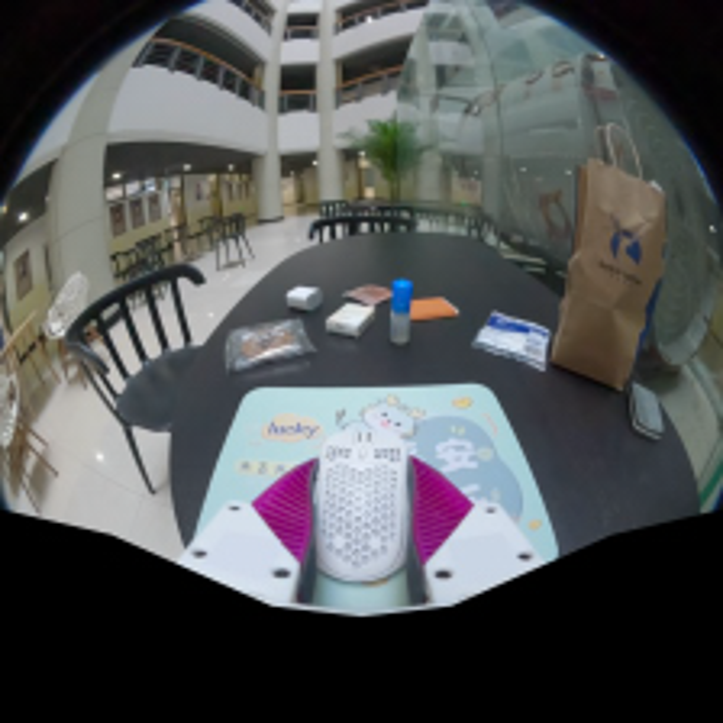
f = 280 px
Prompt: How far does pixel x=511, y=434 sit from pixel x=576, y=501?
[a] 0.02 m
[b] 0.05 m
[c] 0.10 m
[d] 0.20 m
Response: c

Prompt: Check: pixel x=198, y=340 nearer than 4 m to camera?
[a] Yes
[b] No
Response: a

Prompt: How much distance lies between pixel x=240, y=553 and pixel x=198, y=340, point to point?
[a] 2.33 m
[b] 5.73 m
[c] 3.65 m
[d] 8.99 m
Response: a

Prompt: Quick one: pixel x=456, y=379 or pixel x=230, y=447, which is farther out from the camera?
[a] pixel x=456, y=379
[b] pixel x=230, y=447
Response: a

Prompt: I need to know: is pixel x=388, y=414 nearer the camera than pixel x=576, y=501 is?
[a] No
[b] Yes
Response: a

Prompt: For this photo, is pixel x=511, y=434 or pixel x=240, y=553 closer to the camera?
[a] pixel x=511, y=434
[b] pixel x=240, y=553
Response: b

